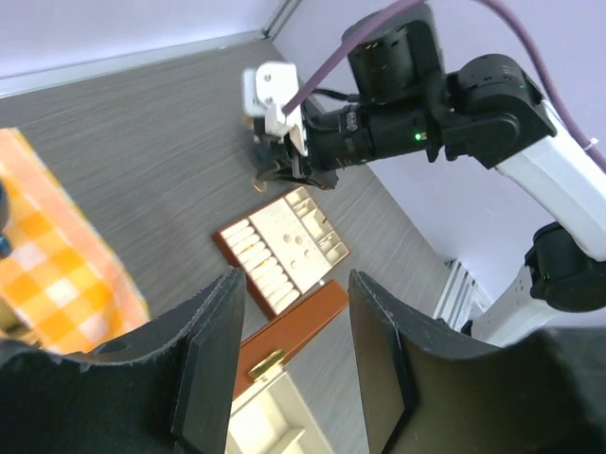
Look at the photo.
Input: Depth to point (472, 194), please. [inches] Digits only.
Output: 32.9
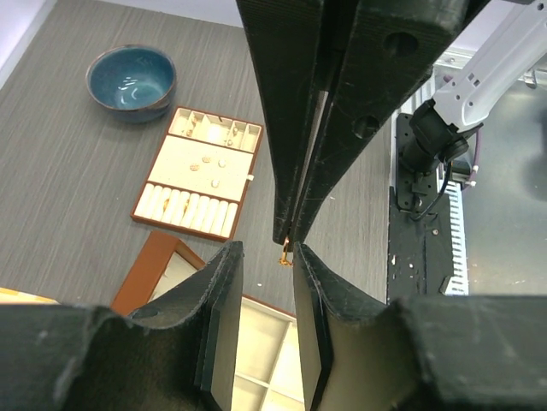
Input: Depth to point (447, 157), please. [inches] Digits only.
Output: 19.4
